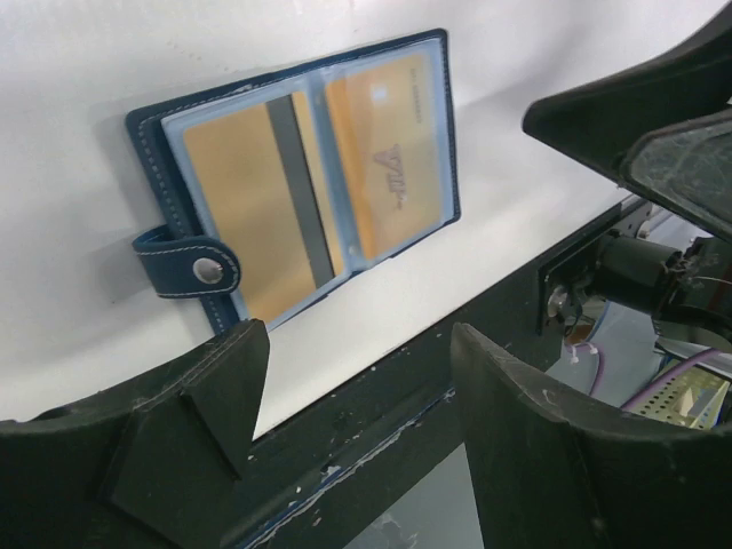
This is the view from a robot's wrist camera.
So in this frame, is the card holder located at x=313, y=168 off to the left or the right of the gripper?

left

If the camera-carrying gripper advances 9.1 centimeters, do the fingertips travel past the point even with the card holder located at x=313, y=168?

yep

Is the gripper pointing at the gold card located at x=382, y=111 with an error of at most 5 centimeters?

yep

